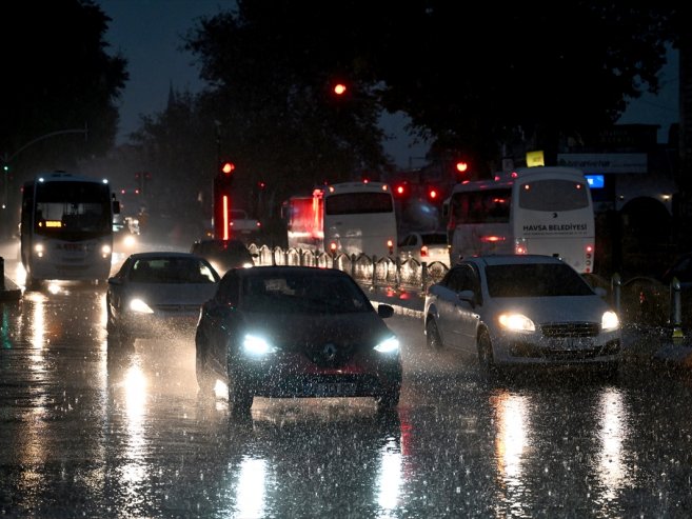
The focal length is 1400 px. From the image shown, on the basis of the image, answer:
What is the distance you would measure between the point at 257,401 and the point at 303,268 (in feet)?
5.07

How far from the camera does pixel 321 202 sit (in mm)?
51996

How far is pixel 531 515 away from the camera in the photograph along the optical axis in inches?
328

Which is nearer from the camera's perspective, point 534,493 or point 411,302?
point 534,493

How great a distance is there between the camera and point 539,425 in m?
12.5

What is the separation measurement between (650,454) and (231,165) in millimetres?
41352

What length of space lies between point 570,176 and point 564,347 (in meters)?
21.6

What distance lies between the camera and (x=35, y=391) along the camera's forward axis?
15.1m

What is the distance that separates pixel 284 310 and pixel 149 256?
836 centimetres

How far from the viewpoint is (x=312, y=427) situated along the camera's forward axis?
12.3 meters

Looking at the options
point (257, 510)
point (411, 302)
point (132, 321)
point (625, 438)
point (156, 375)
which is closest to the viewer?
point (257, 510)

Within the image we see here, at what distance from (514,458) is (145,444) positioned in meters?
2.95

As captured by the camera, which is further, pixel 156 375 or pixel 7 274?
pixel 7 274

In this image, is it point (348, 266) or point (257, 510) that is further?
point (348, 266)

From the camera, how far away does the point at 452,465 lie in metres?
10.2

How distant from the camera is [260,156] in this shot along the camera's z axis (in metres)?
79.9

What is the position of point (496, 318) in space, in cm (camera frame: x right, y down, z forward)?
(180, 71, 1671)

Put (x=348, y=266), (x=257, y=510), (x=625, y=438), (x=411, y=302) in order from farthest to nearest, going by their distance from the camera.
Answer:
(x=348, y=266) → (x=411, y=302) → (x=625, y=438) → (x=257, y=510)

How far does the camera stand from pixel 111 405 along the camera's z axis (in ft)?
45.3

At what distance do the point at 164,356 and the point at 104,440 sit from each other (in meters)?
8.20

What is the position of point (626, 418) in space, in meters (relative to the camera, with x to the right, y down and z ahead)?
(2.61, 1.48, 13.01)

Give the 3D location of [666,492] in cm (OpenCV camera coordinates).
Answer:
(210, 152, 915)

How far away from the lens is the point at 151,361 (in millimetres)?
18737
